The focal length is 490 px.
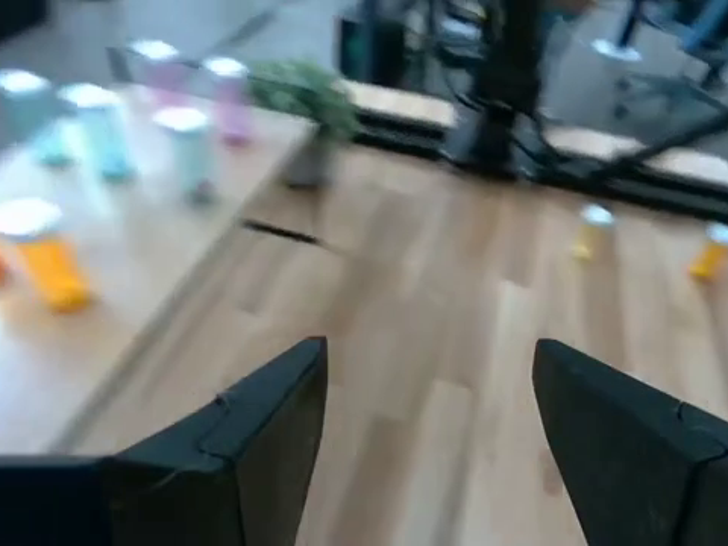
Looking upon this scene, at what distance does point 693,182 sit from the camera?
25.03 inches

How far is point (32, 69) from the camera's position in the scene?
2.606 meters

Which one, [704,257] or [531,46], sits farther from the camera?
[531,46]

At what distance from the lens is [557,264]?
21.43 inches

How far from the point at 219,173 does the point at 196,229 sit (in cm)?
6.7

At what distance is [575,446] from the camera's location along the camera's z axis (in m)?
0.085

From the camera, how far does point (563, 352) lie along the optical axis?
0.311ft

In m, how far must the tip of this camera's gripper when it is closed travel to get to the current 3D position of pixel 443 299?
0.398

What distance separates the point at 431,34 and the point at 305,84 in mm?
2284

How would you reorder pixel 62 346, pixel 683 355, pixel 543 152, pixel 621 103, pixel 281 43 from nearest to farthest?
pixel 62 346
pixel 683 355
pixel 543 152
pixel 621 103
pixel 281 43

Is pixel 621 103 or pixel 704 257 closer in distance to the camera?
pixel 704 257

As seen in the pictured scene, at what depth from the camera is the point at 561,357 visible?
0.092 meters

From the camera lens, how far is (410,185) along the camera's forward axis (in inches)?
25.17

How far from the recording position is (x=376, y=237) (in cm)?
56.5

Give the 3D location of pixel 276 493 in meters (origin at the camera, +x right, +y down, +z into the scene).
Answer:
(-0.013, 0.032, 0.072)

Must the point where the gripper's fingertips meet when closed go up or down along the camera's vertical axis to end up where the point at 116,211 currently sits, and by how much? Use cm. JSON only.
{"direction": "up", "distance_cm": 6.3}

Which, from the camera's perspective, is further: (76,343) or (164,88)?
(164,88)

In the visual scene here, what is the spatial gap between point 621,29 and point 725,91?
83.2cm

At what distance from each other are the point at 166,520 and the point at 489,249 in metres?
0.541

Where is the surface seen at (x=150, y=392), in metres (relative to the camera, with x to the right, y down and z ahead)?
(-0.176, 0.099, 0.417)

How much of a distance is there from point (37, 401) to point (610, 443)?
0.265 meters

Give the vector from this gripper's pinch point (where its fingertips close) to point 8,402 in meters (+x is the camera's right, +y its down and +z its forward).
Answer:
(-0.189, 0.043, 0.138)

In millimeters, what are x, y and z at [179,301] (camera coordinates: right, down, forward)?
(-110, 17, 303)

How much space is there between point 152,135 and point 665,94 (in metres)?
3.017

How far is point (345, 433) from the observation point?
39.6 cm

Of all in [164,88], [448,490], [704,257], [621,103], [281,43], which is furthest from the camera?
[281,43]

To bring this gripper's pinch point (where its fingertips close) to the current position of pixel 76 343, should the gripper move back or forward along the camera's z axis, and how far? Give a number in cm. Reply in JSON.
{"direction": "forward", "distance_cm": 16.4}
